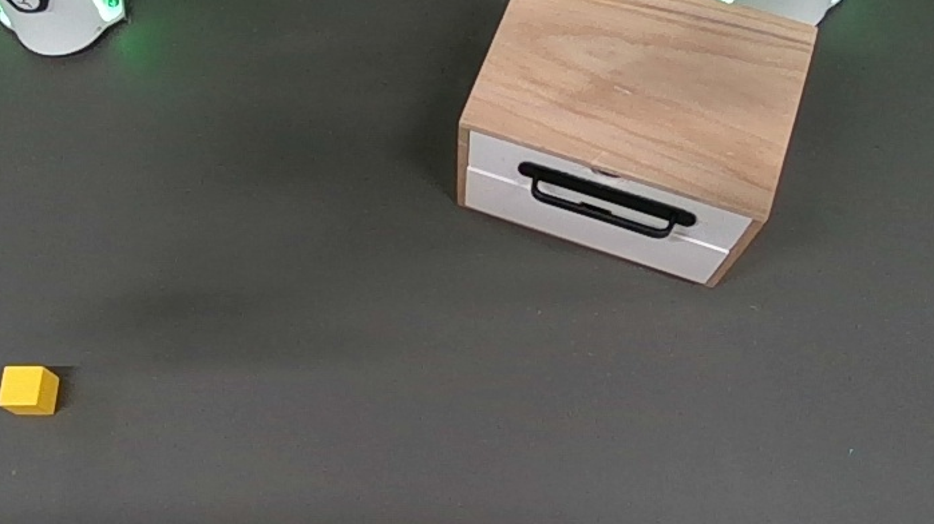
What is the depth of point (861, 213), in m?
1.124
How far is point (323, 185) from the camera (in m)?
1.175
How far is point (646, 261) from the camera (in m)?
1.081
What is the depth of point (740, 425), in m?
1.035
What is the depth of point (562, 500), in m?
1.018
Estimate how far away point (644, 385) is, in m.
1.059
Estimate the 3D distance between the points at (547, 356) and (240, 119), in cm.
53.6
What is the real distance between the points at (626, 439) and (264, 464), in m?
0.434
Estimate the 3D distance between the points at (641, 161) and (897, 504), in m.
0.497
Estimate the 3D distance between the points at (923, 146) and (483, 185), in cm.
60.0
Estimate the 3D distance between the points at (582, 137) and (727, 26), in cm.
22.1
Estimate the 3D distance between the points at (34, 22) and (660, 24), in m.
0.836
